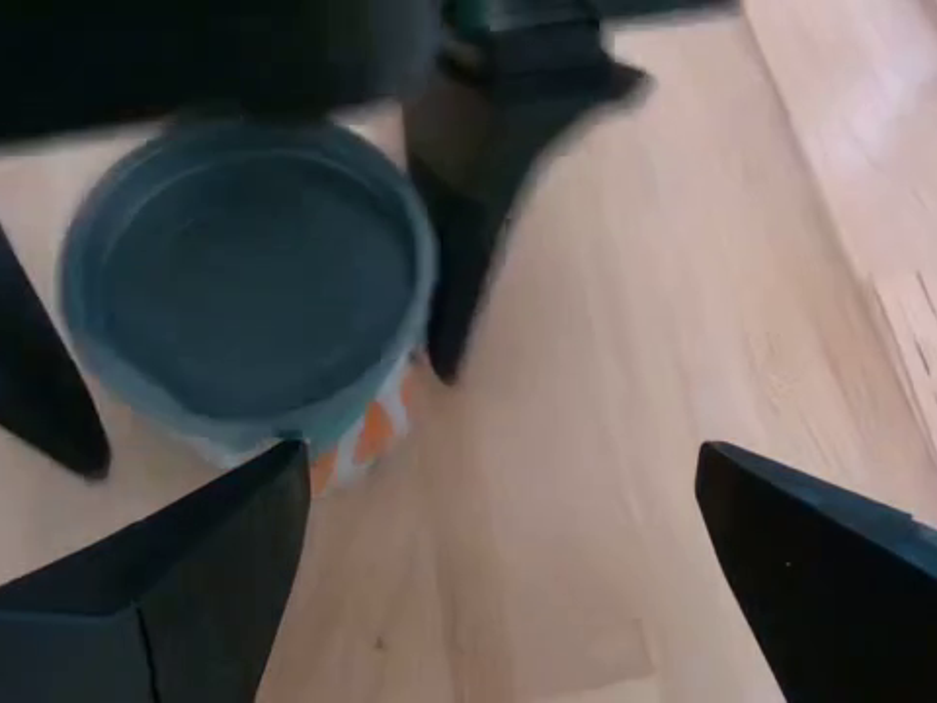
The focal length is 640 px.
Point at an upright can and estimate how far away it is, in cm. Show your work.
Position in the image: (248, 274)
Edge pixels: (57, 265), (431, 313)
Apparent size = √((431 - 57)² + (313 - 265)²) = 377 px
Physical size ≈ 6.4 cm
Depth = focal length · physical size / apparent size = 640 · 6.4 / 377 = 10.9 cm
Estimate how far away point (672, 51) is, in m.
0.213
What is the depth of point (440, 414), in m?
0.161
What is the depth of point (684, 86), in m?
0.208
